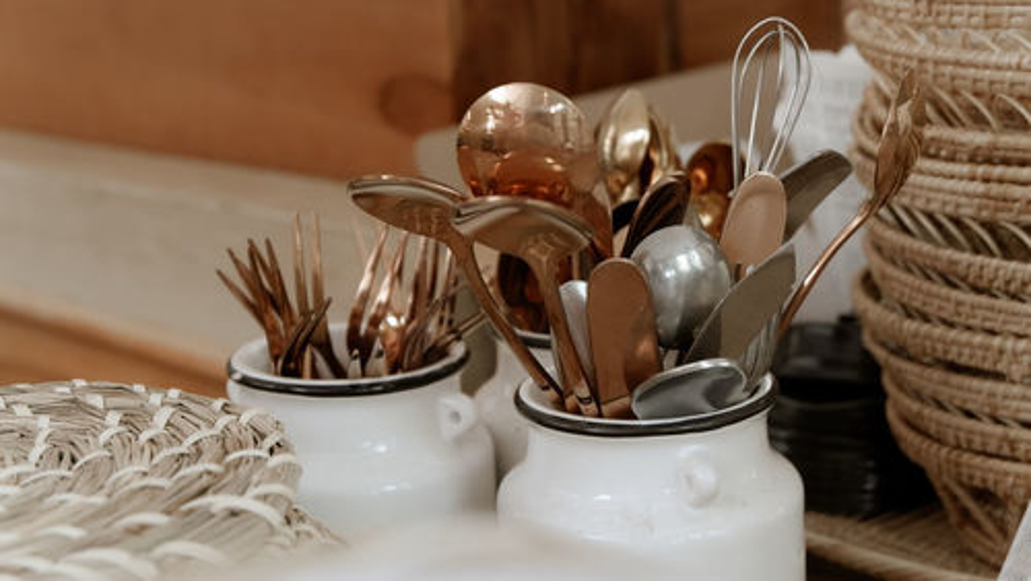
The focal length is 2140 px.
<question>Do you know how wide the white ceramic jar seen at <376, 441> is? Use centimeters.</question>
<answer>about 12.0cm</answer>
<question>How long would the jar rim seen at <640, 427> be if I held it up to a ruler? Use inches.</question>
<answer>about 3.9in</answer>
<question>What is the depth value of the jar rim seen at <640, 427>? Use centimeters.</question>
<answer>about 82.7cm</answer>
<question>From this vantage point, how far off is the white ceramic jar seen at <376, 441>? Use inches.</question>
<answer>about 36.0in</answer>
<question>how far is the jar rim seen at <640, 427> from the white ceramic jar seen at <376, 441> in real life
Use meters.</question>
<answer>about 0.139m</answer>
